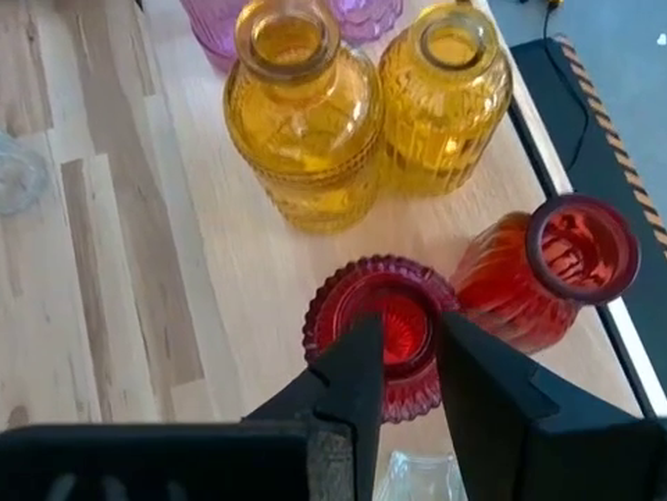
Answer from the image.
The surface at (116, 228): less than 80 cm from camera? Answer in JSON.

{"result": true}

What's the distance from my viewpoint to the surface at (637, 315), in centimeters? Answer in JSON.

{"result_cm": 113.2}

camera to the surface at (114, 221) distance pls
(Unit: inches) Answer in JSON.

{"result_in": 16.8}

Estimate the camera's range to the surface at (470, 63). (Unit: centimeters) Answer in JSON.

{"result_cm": 17.5}

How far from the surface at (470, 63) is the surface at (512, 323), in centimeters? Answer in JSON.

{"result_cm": 10.4}

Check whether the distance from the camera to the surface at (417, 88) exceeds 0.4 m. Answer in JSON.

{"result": false}

